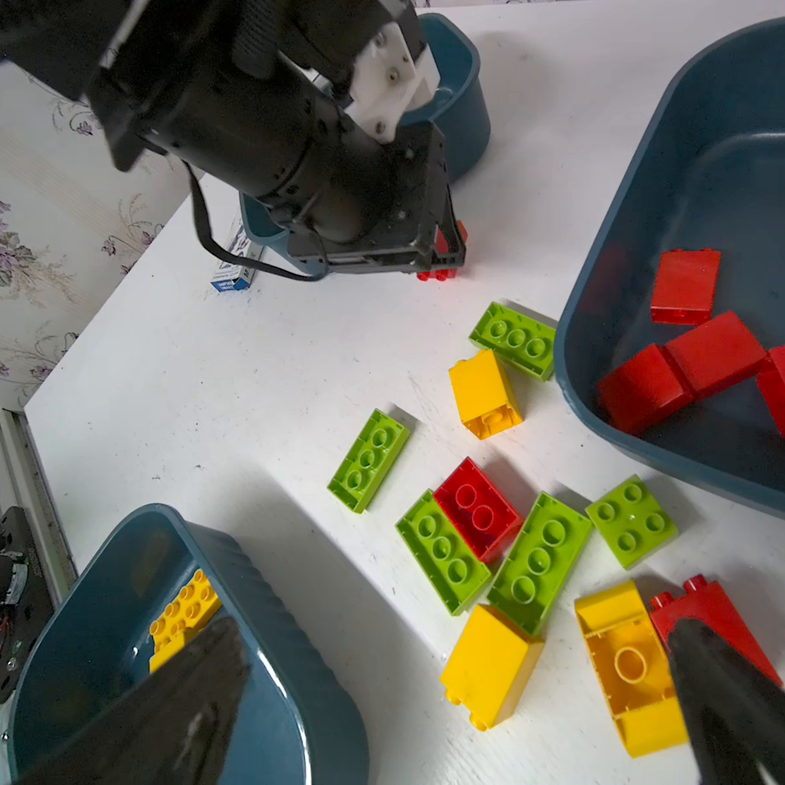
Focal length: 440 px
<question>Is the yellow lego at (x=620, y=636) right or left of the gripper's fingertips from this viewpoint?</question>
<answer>right</answer>
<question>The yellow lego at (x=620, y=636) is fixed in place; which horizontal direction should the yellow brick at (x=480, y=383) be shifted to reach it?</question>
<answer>right</answer>
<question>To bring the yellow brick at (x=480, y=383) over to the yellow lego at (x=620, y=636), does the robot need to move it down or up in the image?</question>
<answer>down</answer>
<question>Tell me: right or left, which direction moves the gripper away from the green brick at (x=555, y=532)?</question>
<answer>left</answer>
